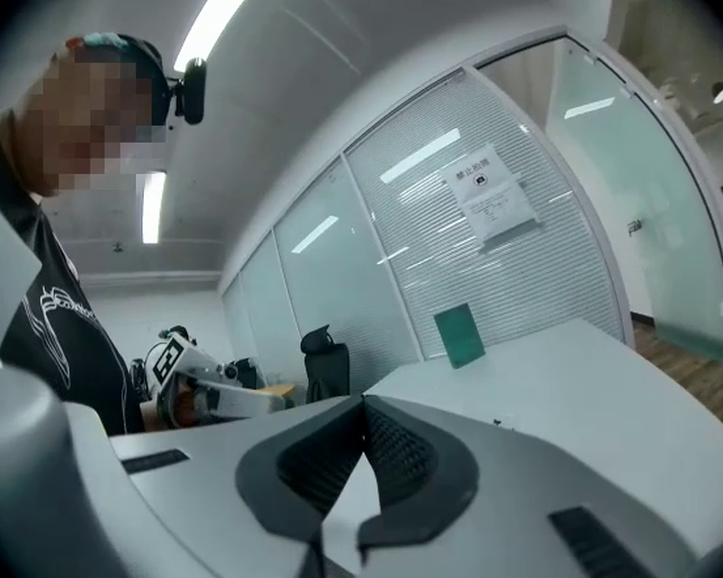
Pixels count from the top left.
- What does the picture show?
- A dark gripper hovers near a white table holding an upright green object, with a person in a cap on the left and an office with glass walls behind.
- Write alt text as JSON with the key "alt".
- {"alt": "Wide-angle view from a gripper over a white table, with a person in a black shirt and frosted glass partitions behind."}
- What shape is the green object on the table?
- It is rectangular.
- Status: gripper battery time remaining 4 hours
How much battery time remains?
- The gripper has 4 hours of battery time remaining.
- Say the depth of the notice near x=487, y=190. No need to be exact.
- 0.9 meters
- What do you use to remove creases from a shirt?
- A clothes iron
